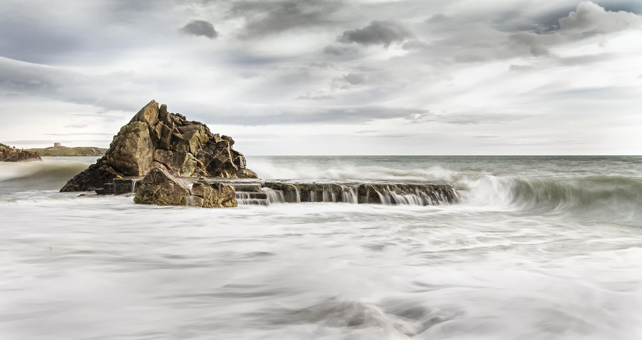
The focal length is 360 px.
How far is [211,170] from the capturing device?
1285 centimetres

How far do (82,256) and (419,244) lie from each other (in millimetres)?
4123

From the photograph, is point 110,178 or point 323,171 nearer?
point 110,178

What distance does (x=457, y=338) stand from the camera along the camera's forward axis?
7.18 feet

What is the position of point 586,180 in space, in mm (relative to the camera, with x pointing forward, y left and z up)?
(10844, -8006, -311)

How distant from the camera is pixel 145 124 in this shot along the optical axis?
11359mm

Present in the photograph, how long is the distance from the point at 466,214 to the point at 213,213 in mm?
5781

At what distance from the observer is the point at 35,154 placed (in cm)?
2752

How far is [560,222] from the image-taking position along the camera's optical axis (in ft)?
25.1

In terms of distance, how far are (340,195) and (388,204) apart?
1.32m

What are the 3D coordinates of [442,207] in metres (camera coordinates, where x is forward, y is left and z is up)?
(9.78, -3.30, -1.02)

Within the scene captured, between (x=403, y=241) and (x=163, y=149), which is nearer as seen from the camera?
(x=403, y=241)

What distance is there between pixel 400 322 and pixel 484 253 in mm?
2544

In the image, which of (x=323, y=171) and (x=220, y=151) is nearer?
(x=220, y=151)

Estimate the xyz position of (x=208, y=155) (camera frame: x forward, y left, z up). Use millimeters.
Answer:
(13109, 4111, 522)

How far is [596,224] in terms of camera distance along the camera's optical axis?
7.50 metres

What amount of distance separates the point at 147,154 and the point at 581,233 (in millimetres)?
11435

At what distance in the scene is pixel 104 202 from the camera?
8.66 metres

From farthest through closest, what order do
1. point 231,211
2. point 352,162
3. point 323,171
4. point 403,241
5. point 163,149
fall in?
point 352,162, point 323,171, point 163,149, point 231,211, point 403,241

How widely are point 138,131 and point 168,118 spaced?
1871mm

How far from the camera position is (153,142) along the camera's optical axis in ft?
39.3

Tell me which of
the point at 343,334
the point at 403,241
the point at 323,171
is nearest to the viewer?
the point at 343,334

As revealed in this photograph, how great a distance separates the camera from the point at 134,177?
10.7 m
